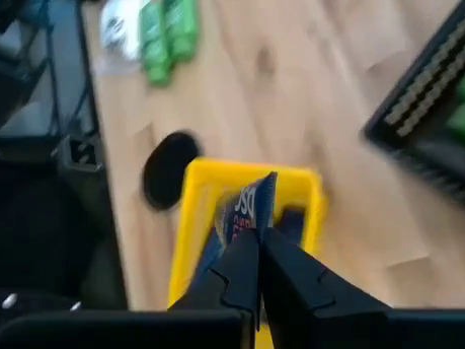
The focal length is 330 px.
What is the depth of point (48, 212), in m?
0.641
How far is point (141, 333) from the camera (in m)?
0.035
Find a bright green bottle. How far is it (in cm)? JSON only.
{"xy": [181, 28], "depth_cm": 34.5}
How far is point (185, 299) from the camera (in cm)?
6.2
